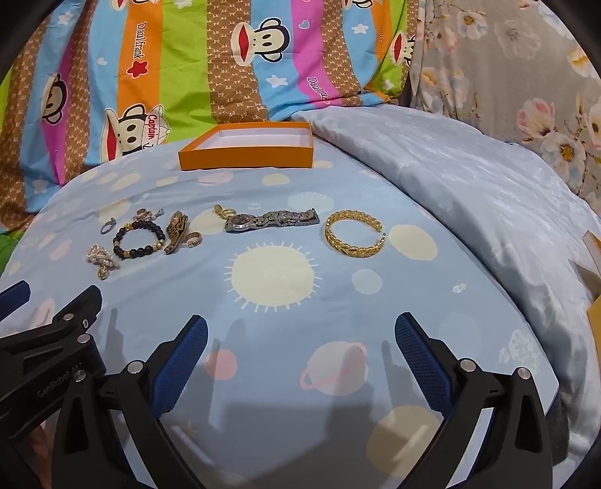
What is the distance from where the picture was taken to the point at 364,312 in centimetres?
15.3

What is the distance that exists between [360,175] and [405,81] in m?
0.91

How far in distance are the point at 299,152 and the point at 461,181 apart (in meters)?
0.24

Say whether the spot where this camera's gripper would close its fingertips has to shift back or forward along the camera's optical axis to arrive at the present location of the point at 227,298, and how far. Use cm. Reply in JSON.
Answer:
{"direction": "forward", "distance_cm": 2.6}

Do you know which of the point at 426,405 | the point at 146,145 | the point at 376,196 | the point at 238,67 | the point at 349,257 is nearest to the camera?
the point at 426,405

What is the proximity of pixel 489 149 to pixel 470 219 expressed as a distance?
0.64 m

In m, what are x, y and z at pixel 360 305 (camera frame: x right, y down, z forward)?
(0.041, 0.036, 0.157)

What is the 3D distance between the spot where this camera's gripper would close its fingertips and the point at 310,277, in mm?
48

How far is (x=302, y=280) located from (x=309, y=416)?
0.10 m

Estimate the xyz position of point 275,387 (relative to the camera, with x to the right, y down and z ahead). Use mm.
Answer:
(-15, 74, 114)

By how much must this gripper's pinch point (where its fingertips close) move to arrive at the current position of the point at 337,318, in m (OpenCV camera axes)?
(0.022, 0.006, 0.020)

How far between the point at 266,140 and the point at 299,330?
1.346 feet

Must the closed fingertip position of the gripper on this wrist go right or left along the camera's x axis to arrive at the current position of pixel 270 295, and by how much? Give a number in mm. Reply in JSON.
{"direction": "left", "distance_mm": 23}

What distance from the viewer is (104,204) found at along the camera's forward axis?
248 mm

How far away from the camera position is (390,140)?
14.60 inches

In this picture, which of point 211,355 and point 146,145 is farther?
point 146,145

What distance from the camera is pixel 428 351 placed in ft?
0.25

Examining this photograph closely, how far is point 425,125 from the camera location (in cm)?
60.2

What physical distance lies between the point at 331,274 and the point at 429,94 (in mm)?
1219

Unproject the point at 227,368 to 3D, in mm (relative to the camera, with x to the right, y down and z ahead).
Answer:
(-43, 66, 119)

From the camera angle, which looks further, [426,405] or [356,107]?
[356,107]

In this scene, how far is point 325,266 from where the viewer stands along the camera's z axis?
183 mm

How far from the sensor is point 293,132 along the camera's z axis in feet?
1.53

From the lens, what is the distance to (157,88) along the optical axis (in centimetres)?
43.4

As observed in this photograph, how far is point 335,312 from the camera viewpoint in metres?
0.15

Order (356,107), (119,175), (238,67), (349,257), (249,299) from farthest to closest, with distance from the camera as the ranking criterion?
1. (356,107)
2. (238,67)
3. (119,175)
4. (349,257)
5. (249,299)

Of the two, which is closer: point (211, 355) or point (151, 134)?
point (211, 355)
